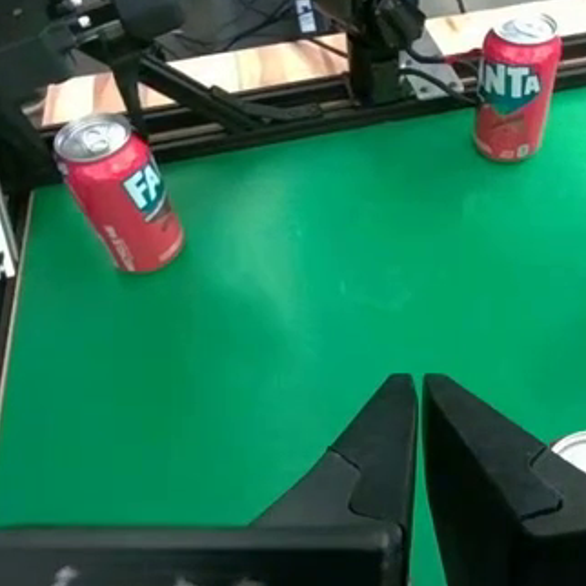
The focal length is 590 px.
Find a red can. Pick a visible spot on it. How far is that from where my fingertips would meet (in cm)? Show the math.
Where the fingertips would meet: pixel (429, 405), depth ≈ 10.9 cm
Red can: pixel (523, 42), depth ≈ 47.2 cm
Ahead = object depth - fingertip depth = 47.2 - 10.9 = 36.3 cm
Right of the fingertips ≈ 11.1 cm
Down from the fingertips ≈ -22.9 cm
Total distance = √(ahead² + right² + down²) = √(36.3² + 11.1² + (-22.9)²) = 44.3 cm
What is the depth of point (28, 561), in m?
0.04
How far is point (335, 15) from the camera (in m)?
0.52
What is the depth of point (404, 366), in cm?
43.8
